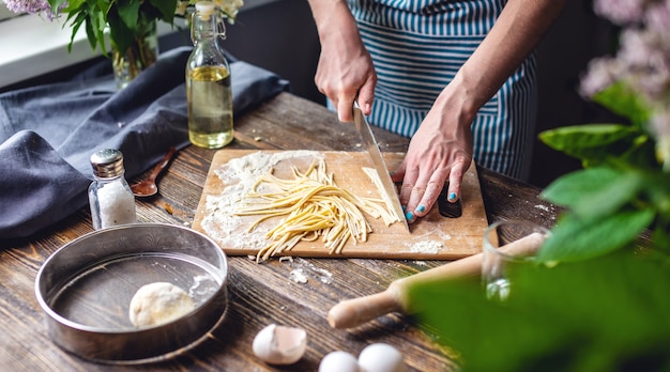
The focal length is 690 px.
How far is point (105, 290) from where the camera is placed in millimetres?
1168

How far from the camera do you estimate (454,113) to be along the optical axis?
1583 millimetres

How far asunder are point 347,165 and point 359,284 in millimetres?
447

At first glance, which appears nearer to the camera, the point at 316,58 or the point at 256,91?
the point at 256,91

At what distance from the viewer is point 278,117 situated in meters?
1.84

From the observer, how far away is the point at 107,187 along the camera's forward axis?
1.29m

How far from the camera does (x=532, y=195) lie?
149 centimetres

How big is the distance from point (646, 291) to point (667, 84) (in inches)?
6.4

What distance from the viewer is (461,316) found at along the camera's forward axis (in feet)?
1.75

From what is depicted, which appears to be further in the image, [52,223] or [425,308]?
[52,223]

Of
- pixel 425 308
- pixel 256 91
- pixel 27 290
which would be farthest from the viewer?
pixel 256 91

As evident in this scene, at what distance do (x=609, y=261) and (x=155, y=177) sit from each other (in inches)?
45.4

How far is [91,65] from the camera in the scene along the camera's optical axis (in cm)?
214

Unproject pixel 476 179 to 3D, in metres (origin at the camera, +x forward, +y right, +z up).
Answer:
(1.54, 0.31, 0.02)

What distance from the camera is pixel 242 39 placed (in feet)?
9.08

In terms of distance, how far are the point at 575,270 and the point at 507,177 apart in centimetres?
102

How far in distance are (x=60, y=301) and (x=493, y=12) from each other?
126 cm

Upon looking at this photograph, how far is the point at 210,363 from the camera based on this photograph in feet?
3.35

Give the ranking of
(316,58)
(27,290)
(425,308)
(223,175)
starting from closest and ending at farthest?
(425,308)
(27,290)
(223,175)
(316,58)

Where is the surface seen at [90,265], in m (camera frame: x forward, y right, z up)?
(1.22, -0.43, -0.14)

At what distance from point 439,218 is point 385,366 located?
51cm

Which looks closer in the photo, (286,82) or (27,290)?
(27,290)

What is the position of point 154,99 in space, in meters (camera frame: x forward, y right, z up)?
(1.86, -0.48, 0.23)
